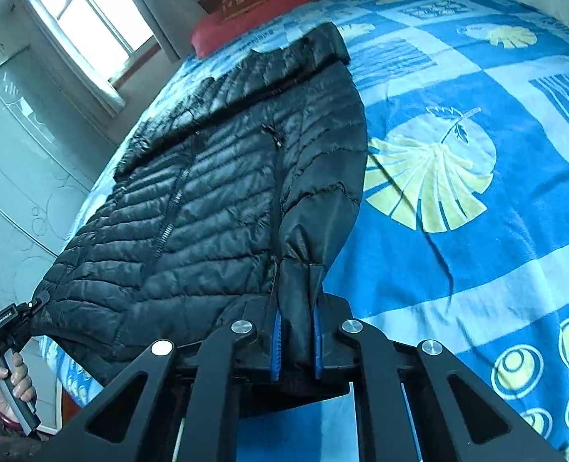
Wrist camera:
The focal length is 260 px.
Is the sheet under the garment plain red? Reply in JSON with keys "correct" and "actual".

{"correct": false, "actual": "blue with white and pale yellow patterns"}

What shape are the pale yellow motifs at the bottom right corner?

They are round, like circles inside rings.

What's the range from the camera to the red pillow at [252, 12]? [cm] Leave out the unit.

103.8

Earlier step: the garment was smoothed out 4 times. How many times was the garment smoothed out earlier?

It was smoothed out 4 times.

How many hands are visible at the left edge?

One hand is visible at the left edge.

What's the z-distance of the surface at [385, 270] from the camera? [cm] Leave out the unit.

15.4

